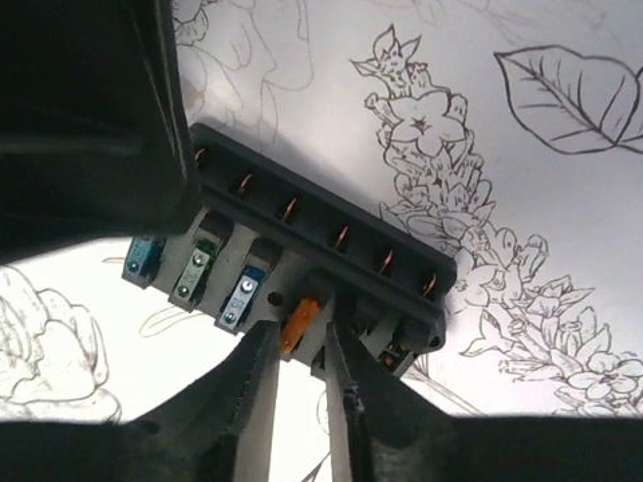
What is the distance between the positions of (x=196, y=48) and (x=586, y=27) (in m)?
0.10

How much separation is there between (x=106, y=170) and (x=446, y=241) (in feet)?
0.34

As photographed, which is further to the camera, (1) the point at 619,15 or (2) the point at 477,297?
(2) the point at 477,297

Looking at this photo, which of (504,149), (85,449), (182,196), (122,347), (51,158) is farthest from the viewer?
(122,347)

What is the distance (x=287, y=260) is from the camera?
0.482 feet

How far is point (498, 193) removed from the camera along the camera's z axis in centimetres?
15.6

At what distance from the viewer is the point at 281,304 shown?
0.501 feet

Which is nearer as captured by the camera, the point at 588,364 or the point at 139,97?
the point at 139,97

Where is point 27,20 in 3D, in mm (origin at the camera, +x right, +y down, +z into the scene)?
(-44, -33, 78)

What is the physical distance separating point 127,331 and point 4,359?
0.07 metres

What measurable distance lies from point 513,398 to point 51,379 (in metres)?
0.19

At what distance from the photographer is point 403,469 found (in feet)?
0.14

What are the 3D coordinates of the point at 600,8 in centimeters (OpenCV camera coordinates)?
(6.8, -5.6, 13.1)

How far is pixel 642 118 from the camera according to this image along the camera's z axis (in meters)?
0.14

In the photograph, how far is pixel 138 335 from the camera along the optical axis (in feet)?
0.67

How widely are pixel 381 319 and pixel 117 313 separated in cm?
11.0

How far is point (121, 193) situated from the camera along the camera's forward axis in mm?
114

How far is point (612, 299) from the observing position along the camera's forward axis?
0.540 ft

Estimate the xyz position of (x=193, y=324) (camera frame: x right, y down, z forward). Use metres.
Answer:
(-0.049, 0.032, 0.198)

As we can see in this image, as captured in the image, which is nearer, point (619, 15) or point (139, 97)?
point (139, 97)

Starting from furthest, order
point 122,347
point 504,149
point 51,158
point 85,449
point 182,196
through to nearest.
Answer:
point 122,347 → point 504,149 → point 182,196 → point 51,158 → point 85,449

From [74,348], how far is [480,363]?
162mm

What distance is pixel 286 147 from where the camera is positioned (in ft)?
0.53
